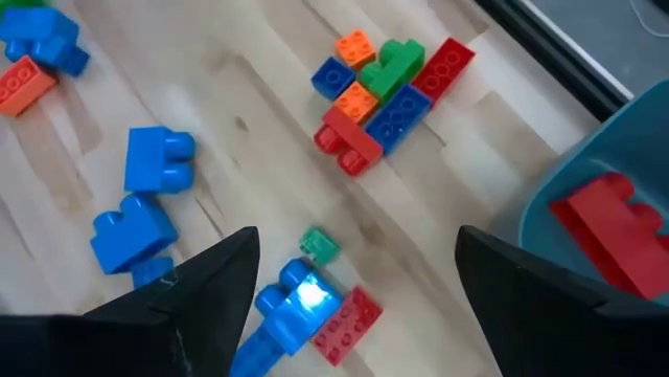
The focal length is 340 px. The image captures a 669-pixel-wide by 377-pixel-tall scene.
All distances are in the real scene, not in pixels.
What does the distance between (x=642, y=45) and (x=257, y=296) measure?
1.56 meters

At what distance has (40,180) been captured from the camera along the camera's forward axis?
0.37 m

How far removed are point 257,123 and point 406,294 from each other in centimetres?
22.7

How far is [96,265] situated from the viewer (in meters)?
0.35

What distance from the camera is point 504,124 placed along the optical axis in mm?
332

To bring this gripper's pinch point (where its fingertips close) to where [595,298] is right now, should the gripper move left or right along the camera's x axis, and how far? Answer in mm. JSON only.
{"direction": "right", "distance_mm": 39}

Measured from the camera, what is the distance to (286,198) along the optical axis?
0.34 metres

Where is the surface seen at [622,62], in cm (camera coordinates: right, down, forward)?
(101.1, -42.9, 117.2)

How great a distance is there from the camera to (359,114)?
32.6 centimetres

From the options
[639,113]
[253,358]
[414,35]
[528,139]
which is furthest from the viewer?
[414,35]

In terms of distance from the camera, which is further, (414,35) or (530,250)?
(414,35)

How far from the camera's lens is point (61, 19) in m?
0.38

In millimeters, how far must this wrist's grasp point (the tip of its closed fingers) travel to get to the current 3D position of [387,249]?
221

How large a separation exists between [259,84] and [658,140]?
355 mm

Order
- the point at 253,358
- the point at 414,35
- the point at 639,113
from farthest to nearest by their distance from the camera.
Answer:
the point at 414,35, the point at 253,358, the point at 639,113

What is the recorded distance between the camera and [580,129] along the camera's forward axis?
323mm

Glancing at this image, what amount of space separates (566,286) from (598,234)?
10.40 inches

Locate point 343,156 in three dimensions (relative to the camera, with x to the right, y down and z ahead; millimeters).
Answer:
(10, -27, 319)

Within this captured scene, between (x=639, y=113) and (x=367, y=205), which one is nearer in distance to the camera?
(x=639, y=113)

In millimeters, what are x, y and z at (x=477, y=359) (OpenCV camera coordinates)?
(127, 154, 298)

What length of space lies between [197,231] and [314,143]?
5.85 inches

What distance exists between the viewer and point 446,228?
320 millimetres

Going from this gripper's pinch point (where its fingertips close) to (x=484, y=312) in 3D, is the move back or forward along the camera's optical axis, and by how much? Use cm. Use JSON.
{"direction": "back", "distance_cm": 1.9}

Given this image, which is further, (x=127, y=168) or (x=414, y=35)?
(x=414, y=35)

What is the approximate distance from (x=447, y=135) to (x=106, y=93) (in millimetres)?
380

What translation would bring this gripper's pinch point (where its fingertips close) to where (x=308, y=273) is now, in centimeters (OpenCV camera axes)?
(-3.2, 5.9, 18.9)

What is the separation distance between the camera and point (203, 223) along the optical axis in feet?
1.13
